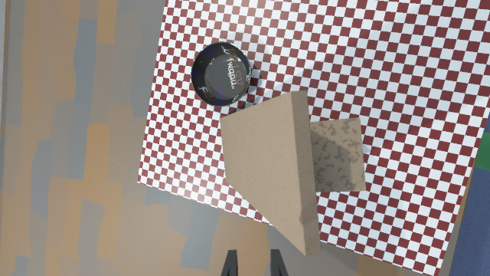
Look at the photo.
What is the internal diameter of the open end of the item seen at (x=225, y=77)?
approx. 7.8 cm
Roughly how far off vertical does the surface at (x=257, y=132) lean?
approx. 31 deg
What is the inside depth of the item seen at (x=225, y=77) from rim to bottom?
approx. 1.9 cm
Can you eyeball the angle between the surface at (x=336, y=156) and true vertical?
approx. 90 deg
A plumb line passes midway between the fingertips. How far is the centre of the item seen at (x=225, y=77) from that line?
approx. 15.5 cm
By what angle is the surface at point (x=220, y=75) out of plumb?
approx. 90 deg
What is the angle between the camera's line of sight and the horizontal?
approx. 73 deg
